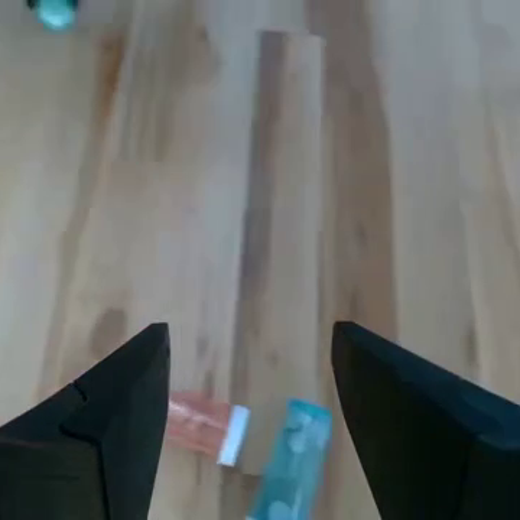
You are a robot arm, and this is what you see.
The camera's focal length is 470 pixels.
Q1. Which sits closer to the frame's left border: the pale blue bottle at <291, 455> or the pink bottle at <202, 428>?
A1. the pink bottle

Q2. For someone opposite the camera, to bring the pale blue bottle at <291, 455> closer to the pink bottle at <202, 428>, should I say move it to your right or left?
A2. right

